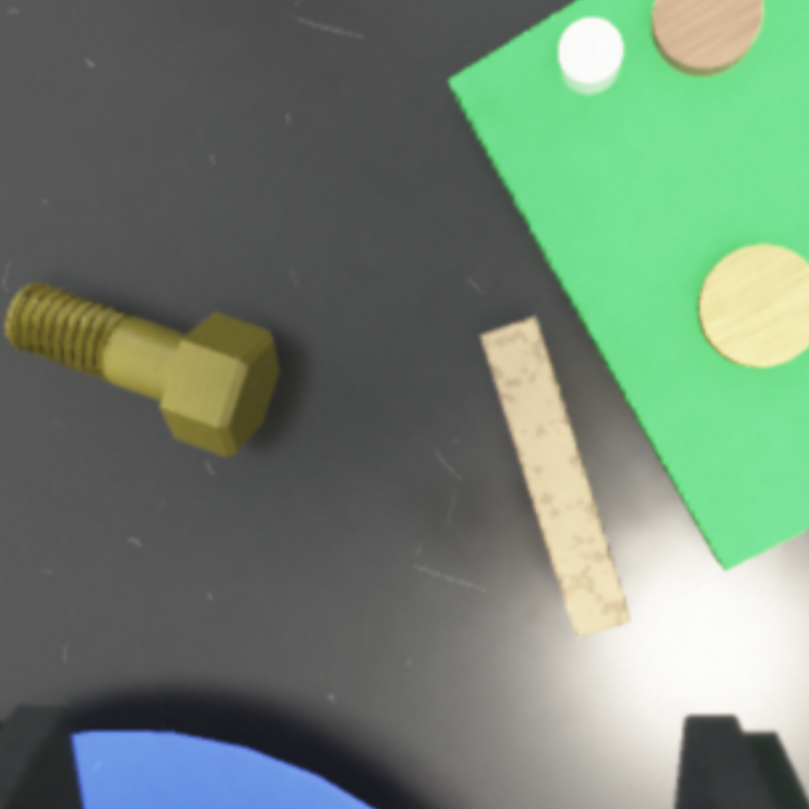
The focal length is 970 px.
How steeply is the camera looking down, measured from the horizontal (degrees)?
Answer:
80°
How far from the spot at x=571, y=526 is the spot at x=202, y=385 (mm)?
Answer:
99 mm
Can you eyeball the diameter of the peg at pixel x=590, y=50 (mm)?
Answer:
15 mm
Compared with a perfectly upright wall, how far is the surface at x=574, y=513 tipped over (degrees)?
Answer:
90°
